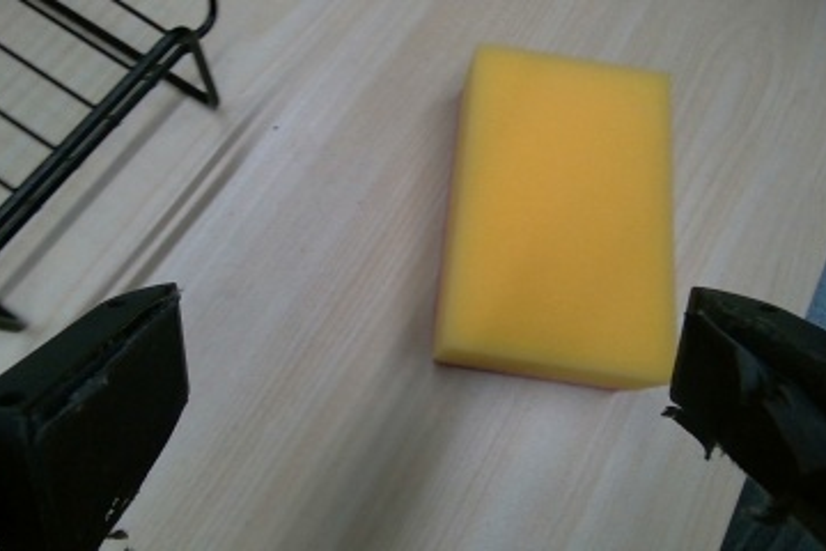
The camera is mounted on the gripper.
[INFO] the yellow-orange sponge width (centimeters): 7.0
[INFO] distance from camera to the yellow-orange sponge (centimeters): 15.1
